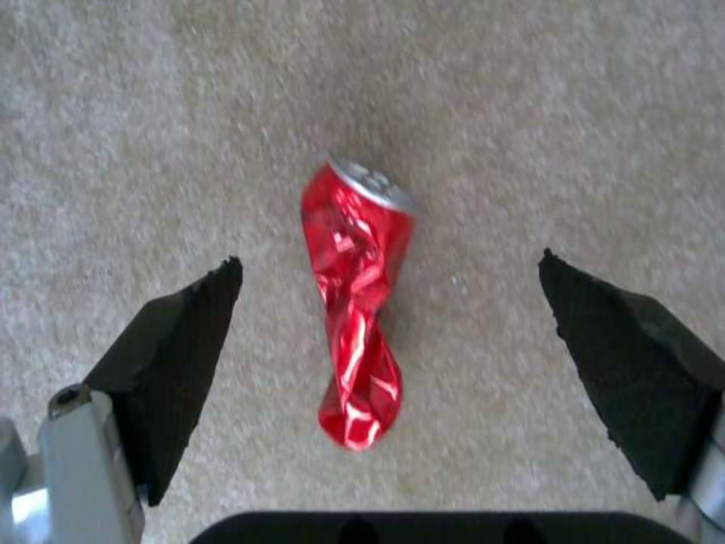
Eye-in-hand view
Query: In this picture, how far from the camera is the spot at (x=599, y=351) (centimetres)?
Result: 9.9
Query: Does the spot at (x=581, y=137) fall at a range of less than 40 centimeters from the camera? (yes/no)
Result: yes
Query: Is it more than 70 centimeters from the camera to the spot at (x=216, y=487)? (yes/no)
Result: no
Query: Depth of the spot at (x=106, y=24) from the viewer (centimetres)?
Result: 20.8
